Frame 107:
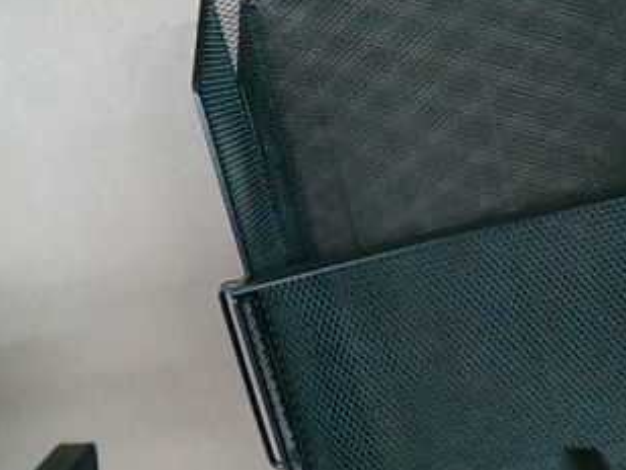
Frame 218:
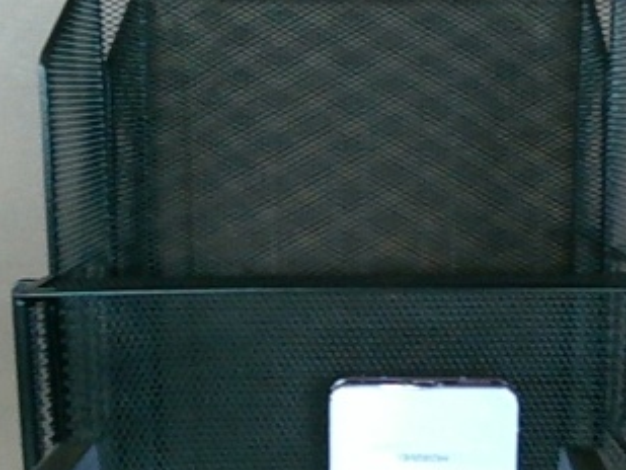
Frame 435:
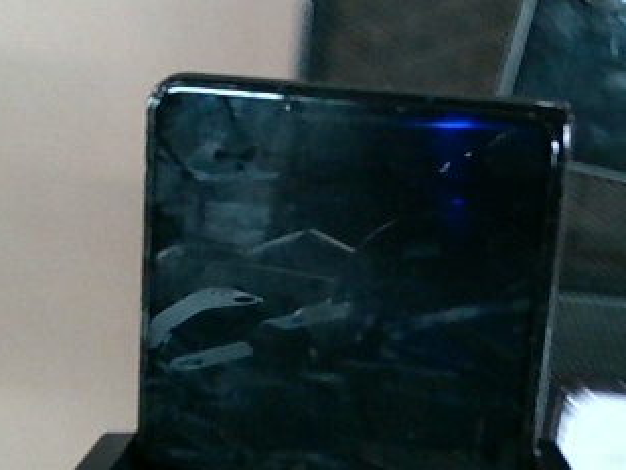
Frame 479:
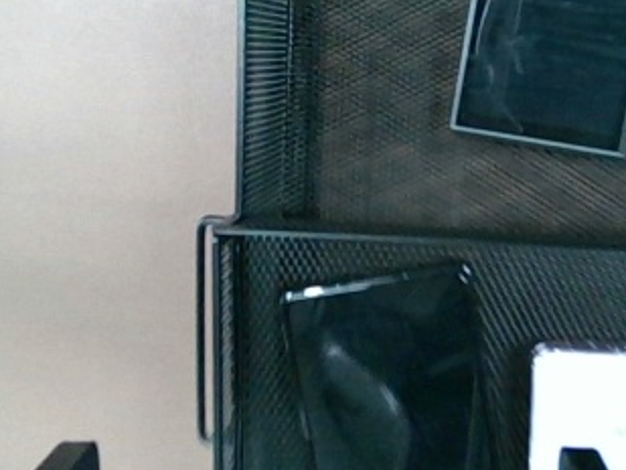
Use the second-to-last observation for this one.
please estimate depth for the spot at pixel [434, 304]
130 mm
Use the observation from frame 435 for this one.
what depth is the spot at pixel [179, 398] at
142 mm
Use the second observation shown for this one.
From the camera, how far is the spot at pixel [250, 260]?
445 mm
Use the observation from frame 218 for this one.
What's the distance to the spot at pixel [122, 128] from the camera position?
410 mm
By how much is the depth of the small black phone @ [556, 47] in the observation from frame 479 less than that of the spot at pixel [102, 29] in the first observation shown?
164 mm
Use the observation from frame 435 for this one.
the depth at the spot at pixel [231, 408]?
140 mm
